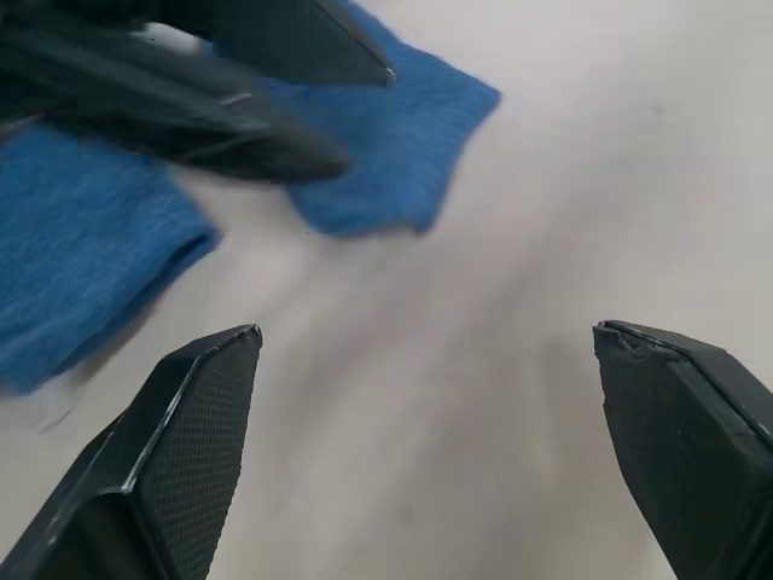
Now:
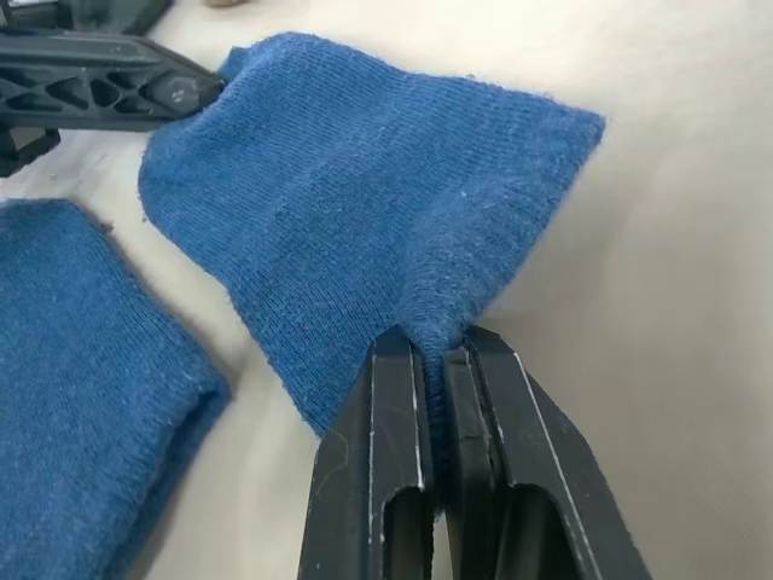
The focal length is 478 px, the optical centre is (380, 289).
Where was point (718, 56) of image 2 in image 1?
[561, 129]
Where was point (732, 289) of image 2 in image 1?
[533, 250]
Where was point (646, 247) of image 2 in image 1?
[495, 218]
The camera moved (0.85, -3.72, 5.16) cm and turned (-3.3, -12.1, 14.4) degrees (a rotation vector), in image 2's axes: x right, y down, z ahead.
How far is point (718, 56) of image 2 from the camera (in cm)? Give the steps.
In image 1: (561, 129)
Lens distortion: small
Corrected for the turn = (561, 129) rotated by (3.3, 12.1, -14.4) degrees = (636, 20)
Shift in x = 636 - 718 = -82 px
Pixels from centre = 636 - 380 = 256 px
Depth = (focal length * move right - pixels from centre * move ahead) / shift = (478 * 0.85 - 256 * 5.16) / (-82) = (406.3 - 1320.96) / (-82) = -914.66 / (-82) = 11.2 cm
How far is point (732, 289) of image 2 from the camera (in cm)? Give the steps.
In image 1: (533, 250)
Lens distortion: small
Corrected for the turn = (533, 250) rotated by (3.3, 12.1, -14.4) degrees = (635, 163)
Shift in y = 163 - 289 = -126 px
Pixels from centre = 163 - 289 = -126 px
Depth = (focal length * move down - pixels from centre * move ahead) / shift = (478 * (-3.72) - (-126) * 5.16) / (-126) = (-1778.16 - (-650.16)) / (-126) = -1128 / (-126) = 9.0 cm
